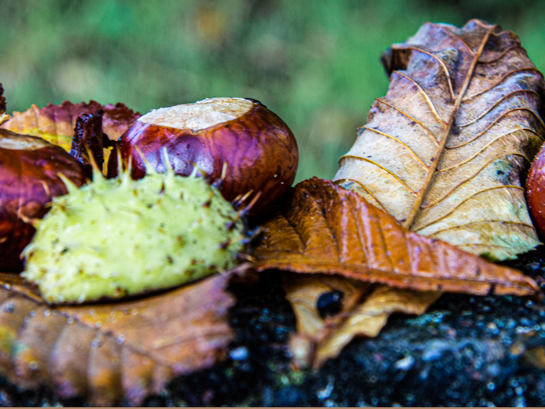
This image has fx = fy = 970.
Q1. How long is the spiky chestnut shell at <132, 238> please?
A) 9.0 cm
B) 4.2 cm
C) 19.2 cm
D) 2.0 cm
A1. B) 4.2 cm

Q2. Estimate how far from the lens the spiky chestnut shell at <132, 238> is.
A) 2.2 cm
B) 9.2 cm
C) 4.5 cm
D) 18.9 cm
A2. D) 18.9 cm

